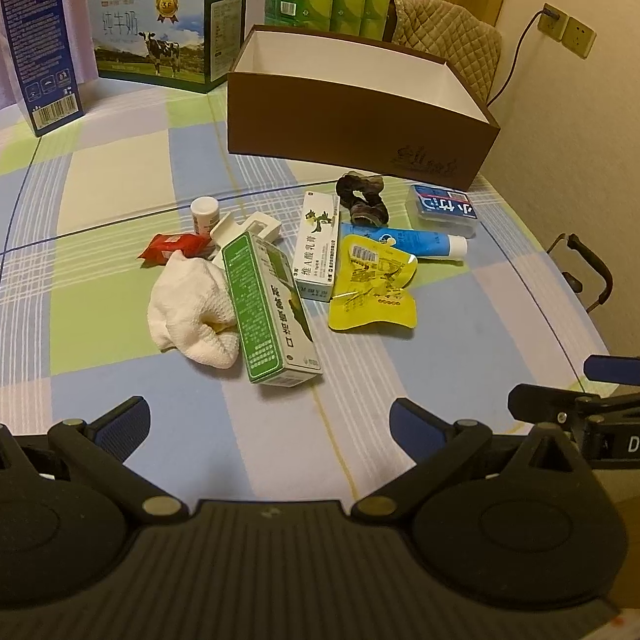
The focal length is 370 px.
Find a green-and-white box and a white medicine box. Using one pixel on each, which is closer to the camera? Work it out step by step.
Green-and-white box: pixel (268, 315), depth ≈ 28.6 cm
White medicine box: pixel (318, 246), depth ≈ 37.6 cm
Comparison: 28.6 < 37.6
Answer: green-and-white box
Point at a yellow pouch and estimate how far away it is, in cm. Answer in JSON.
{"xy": [372, 285], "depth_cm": 35.8}
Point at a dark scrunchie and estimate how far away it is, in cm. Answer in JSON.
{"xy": [361, 196], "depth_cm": 44.6}
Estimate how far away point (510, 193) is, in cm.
94.6
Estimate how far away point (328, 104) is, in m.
0.411
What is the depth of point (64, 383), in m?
0.298
